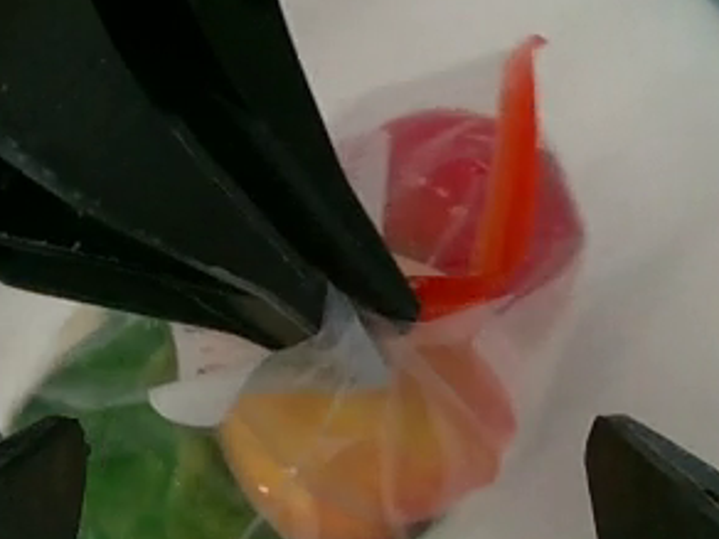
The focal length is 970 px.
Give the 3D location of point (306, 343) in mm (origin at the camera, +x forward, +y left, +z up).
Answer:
(178, 10, -14)

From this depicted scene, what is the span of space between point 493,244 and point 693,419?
9.20 inches

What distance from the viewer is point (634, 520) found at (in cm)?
12.6

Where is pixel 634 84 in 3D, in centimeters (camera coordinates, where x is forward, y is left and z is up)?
(49.1, -13.9, 9.3)

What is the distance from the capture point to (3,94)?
0.106 metres

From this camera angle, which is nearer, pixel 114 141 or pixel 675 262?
pixel 114 141

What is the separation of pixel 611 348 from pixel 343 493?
0.862 feet

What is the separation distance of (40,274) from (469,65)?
37.6 centimetres

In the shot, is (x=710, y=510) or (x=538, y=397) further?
(x=538, y=397)

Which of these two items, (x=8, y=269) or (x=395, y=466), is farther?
(x=395, y=466)

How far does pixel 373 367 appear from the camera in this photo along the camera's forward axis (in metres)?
0.188

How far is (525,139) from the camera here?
241mm

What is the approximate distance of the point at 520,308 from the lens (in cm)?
22.2

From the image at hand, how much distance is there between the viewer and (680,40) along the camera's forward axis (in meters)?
0.496

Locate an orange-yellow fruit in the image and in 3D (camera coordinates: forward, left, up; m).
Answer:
(345, 444), at (0.194, 0.003, -0.035)

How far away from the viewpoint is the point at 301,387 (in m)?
0.188

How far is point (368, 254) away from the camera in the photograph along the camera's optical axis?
17.7 cm

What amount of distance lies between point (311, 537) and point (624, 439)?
96mm
